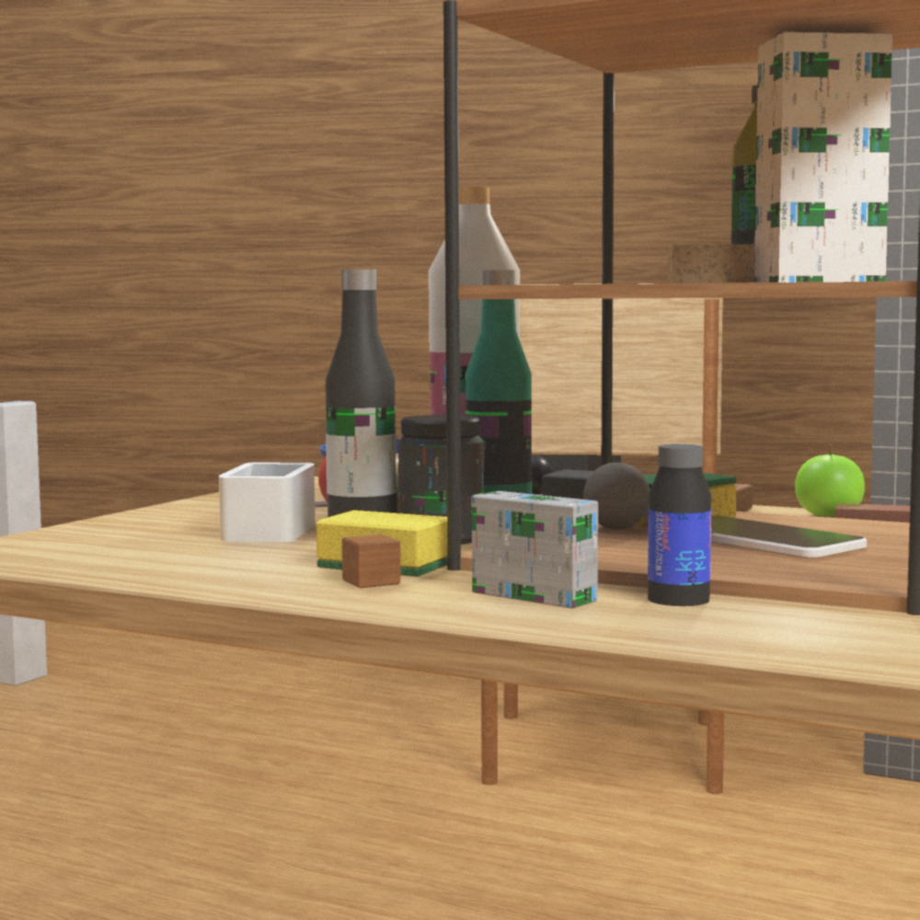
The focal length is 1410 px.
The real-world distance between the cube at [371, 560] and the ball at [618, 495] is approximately 25.3 centimetres.
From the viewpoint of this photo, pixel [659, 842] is 215.2 centimetres away.
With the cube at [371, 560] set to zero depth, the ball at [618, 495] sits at 15.5 centimetres.
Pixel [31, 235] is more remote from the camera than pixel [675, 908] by 210.4 centimetres.
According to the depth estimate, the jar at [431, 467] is 117.1 centimetres from the camera.
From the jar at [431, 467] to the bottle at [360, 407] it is 8.0 centimetres.
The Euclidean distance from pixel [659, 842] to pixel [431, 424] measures 120.2 centimetres.
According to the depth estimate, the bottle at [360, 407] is 118.6 centimetres from the camera.
